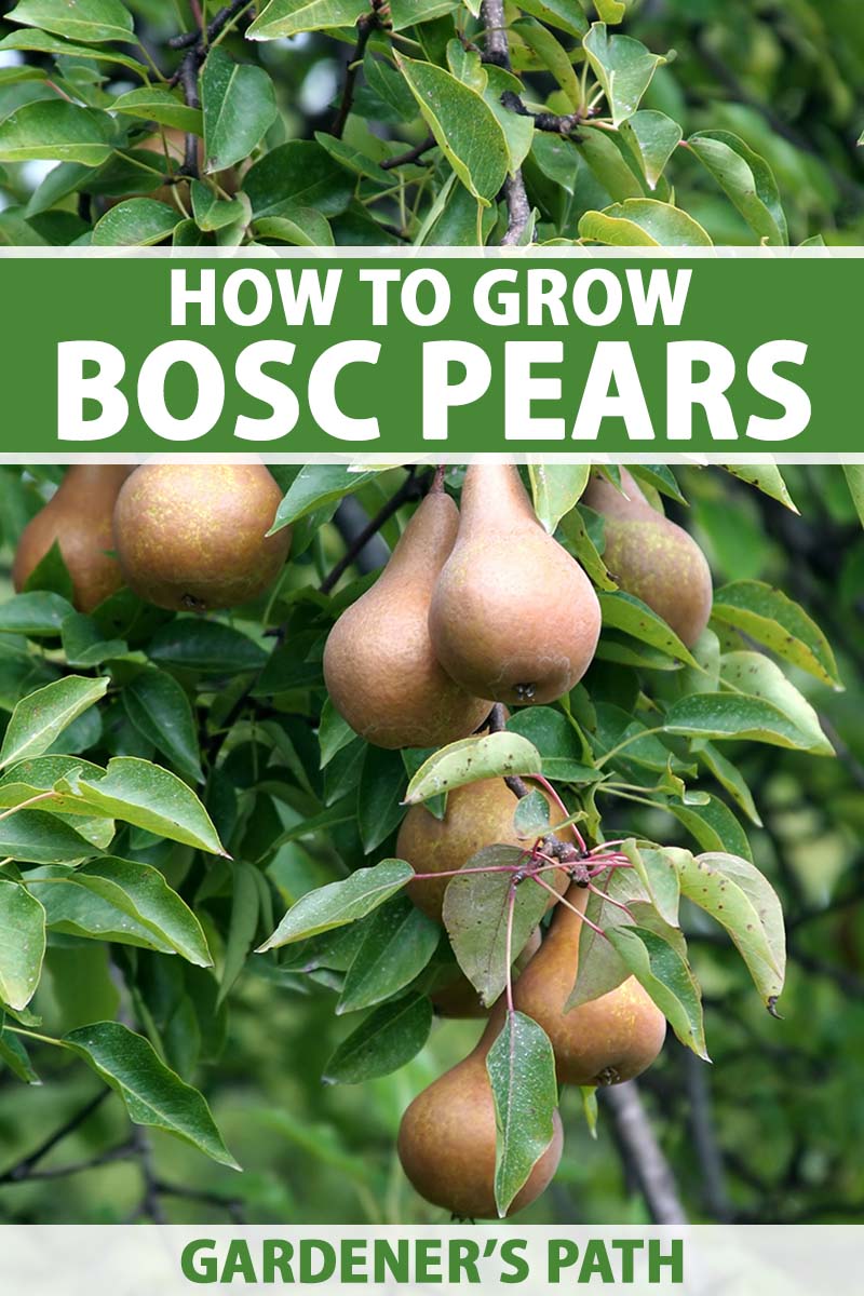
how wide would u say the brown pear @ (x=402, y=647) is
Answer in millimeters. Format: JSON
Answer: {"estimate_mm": 72}
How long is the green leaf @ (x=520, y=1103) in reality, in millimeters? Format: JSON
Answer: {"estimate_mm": 78}
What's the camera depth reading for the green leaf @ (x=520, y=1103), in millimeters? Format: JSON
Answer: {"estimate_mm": 988}
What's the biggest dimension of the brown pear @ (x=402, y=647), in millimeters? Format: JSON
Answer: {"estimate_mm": 105}
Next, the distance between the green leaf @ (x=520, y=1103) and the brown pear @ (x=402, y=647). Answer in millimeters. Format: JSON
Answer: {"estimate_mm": 188}
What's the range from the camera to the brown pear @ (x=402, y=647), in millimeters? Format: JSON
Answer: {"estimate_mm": 1029}
